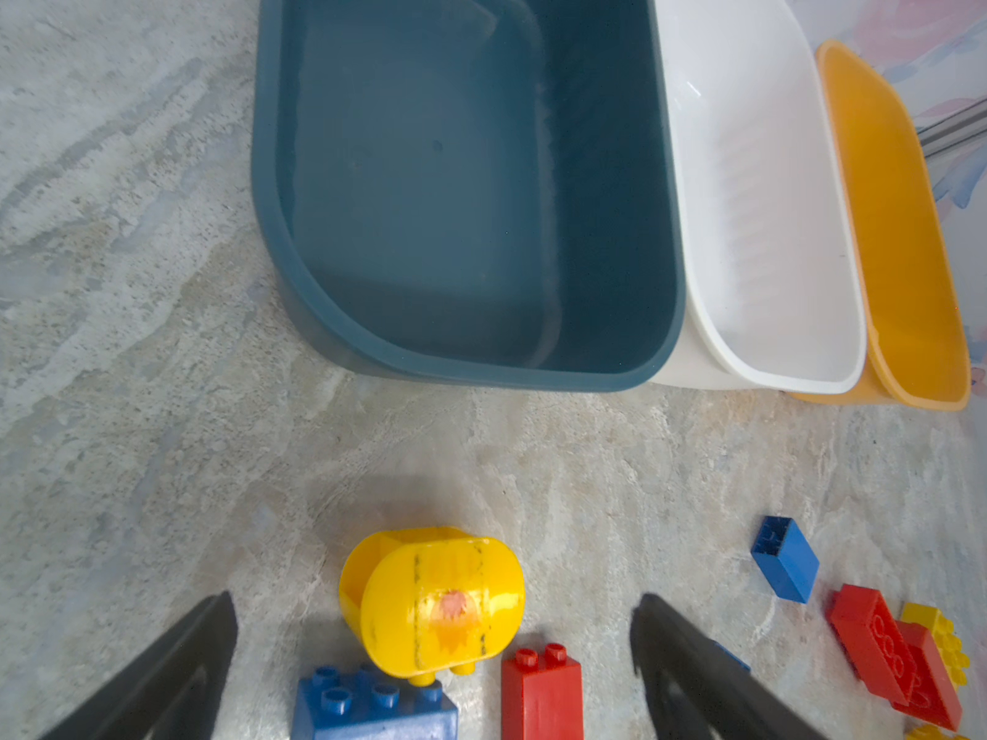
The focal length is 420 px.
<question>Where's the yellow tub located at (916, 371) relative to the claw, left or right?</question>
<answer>right</answer>
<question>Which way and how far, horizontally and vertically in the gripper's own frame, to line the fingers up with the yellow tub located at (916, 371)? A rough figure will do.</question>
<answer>38 centimeters right, 5 centimeters down</answer>
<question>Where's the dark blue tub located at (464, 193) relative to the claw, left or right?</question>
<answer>right</answer>
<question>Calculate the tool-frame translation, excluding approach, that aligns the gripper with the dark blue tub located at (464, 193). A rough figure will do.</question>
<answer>2 centimeters right, 7 centimeters up</answer>
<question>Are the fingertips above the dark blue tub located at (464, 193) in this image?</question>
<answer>no</answer>
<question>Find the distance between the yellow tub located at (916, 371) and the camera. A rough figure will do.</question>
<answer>33 centimeters</answer>
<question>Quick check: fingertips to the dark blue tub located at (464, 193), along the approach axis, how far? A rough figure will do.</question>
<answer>16 centimeters</answer>
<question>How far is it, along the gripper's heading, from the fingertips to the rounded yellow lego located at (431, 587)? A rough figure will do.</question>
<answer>4 centimeters</answer>
